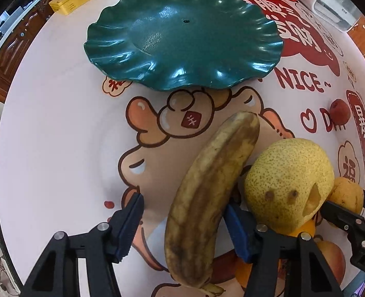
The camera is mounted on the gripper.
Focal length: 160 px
### which one closer to camera, the table at (x=52, y=136) or the surface at (x=233, y=133)? Format: JSON
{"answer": "surface at (x=233, y=133)"}

### What's the z-distance of the green plate at (x=181, y=37) from the camera? (in cm) Format: JSON
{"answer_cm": 14.9}

### What distance separates the surface at (x=139, y=49) from the camera? (in cm) Format: JSON
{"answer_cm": 14.6}

### Farther one, the surface at (x=198, y=53) or the surface at (x=167, y=237)? Format: JSON
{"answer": "surface at (x=198, y=53)"}

